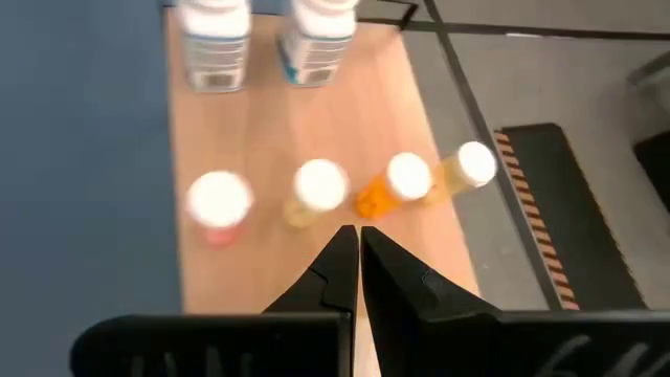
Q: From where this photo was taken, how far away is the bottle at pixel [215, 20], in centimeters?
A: Approximately 18.3cm.
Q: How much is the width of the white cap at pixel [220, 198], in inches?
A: Approximately 1.0in.
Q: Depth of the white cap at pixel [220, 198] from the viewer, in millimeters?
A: Approximately 153mm.
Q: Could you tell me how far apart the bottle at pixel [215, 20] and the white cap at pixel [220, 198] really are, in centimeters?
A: Approximately 10.0cm.
